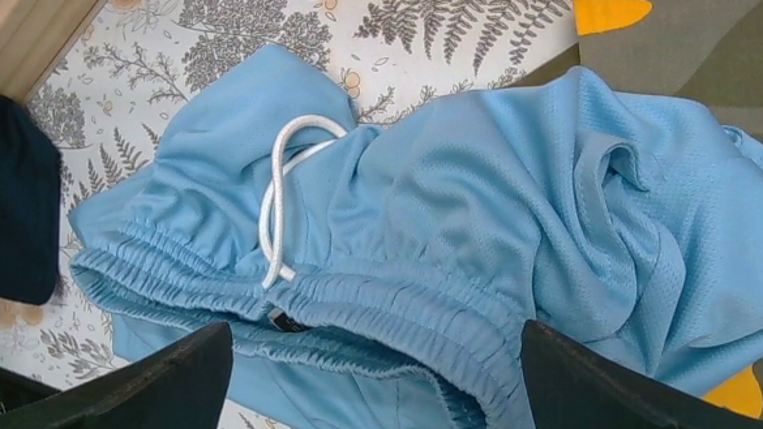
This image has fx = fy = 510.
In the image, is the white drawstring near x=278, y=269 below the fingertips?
No
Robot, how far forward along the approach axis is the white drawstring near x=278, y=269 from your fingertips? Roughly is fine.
About 103 millimeters
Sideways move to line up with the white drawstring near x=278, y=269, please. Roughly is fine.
57 millimeters left
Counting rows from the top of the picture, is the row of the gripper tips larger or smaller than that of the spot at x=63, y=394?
Smaller
